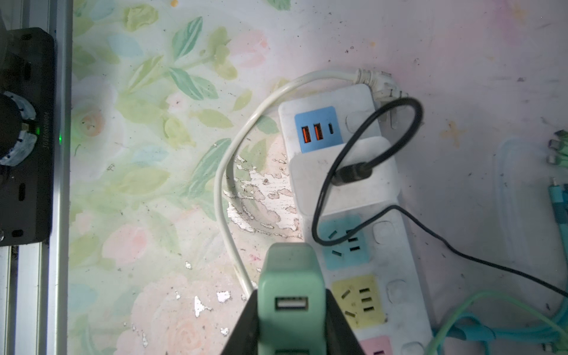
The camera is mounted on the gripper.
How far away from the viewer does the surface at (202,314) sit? 18.0 cm
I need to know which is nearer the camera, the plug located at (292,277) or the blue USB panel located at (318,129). the plug
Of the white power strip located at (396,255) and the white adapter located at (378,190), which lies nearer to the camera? the white adapter
